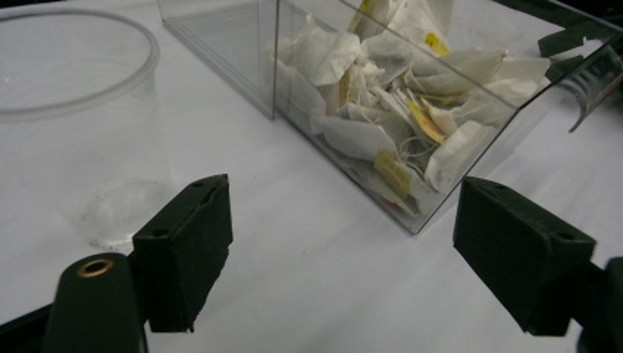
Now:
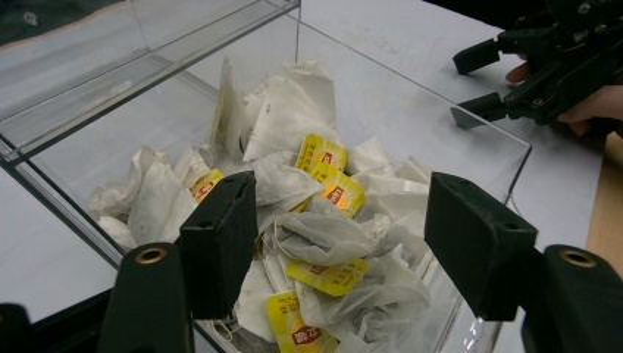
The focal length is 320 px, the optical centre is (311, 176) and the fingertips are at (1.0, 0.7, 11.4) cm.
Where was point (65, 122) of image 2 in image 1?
out of view
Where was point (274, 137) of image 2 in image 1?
[406, 25]
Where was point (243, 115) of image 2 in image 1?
[387, 5]
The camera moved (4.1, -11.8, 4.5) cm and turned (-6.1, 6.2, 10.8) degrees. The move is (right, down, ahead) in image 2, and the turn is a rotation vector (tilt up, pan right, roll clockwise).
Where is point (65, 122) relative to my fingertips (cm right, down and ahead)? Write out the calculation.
In image 1: out of view, so can't triangulate
Depth by eye ≈ 11.1 cm
Right of the camera = (x − centre x) × depth ÷ focal length = (65 − 311) × 11.1 ÷ 320 = -8.5 cm
Down from the camera = (y − centre y) × depth ÷ focal length = (122 − 176) × 11.1 ÷ 320 = -1.9 cm
Offset = (right, down, depth) − fingertips = (-8.5, -1.9, 11.1) − (1.0, 0.7, 11.4) = (-9.5, -2.6, -0.3) cm
Between the fingers? no
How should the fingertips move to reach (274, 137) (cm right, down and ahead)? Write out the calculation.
In image 1: (406, 25)
Lens distortion: small
Corrected for the turn = (406, 25) rotated by (6.1, -6.2, -10.8) degrees = (340, -28)
Parallax in y = -28 − 137 = -165 px
Pixels from centre = -28 − 176 = -204 px
Depth = (focal length × move down − pixels from centre × move ahead) ÷ parallax = (320 × (-11.8) − (-204) × 4.5) ÷ (-165) = (-3776 − (-918)) ÷ (-165) = -2858 ÷ (-165) = 17.3 cm
Right of the camera = (x − centre x) × depth ÷ focal length = (274 − 311) × 17.3 ÷ 320 = -2.0 cm
Down from the camera = (y − centre y) × depth ÷ focal length = (137 − 176) × 17.3 ÷ 320 = -2.1 cm
Offset = (right, down, depth) − fingertips = (-2.0, -2.1, 17.3) − (1.0, 0.7, 11.4) = (-3.0, -2.8, 5.9) cm
Between the fingers? no
